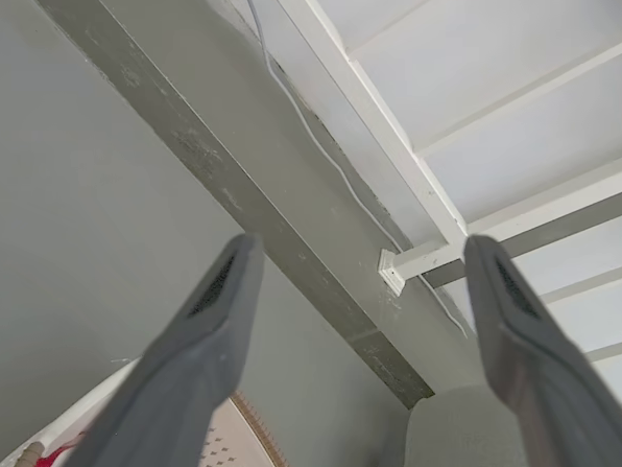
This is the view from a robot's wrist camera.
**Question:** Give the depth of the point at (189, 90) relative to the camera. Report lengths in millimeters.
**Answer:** 743 millimeters

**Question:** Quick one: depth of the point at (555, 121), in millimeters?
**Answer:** 971 millimeters

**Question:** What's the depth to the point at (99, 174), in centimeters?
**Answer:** 65.6 centimeters

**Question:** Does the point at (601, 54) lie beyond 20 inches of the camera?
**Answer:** yes

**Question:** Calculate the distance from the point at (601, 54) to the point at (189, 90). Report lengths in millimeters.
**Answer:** 588 millimeters

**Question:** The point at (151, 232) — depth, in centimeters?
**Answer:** 68.5 centimeters

